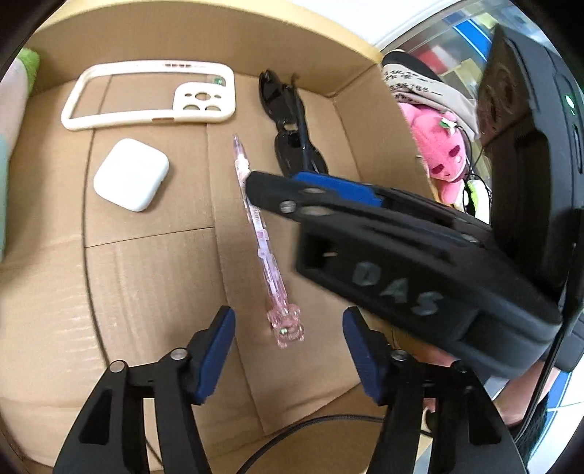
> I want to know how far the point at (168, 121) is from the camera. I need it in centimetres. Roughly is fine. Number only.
13
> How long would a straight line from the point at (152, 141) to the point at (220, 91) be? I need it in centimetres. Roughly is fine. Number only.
7
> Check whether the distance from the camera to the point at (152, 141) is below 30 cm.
Yes
